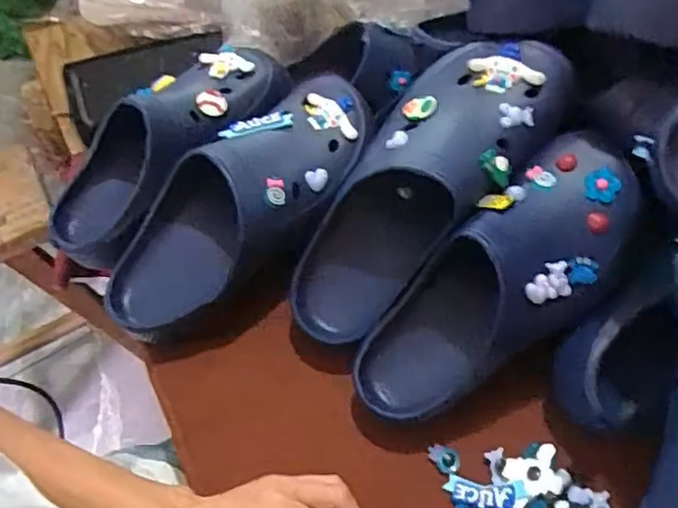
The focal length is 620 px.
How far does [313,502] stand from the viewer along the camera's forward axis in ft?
1.413

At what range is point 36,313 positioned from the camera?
141.2cm

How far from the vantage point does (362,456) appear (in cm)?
50.3

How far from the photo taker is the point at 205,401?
1.754 ft

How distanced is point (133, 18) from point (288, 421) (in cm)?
52.1

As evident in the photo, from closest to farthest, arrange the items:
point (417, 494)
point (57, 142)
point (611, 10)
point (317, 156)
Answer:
point (611, 10) → point (417, 494) → point (317, 156) → point (57, 142)

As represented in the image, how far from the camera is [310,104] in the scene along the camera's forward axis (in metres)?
0.569

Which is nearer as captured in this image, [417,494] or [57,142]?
[417,494]

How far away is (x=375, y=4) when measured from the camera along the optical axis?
26.38 inches

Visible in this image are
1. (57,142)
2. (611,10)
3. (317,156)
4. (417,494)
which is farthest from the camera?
(57,142)

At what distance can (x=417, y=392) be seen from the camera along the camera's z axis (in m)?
0.497

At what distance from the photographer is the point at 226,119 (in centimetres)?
57.8

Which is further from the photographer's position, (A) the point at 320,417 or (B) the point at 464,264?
(A) the point at 320,417

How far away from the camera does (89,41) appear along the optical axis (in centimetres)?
81.5

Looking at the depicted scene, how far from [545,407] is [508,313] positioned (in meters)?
0.107

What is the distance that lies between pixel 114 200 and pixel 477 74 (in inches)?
13.95

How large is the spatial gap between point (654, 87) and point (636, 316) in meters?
0.173

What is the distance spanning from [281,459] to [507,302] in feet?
0.734

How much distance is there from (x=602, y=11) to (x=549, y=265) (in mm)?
182

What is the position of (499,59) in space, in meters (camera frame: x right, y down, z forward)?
(0.129, -0.156, 0.495)

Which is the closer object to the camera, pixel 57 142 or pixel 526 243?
pixel 526 243

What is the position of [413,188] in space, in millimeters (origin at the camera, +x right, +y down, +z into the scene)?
(67, -58, 553)

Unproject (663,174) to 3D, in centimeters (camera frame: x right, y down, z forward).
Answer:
(20.4, -5.0, 38.4)
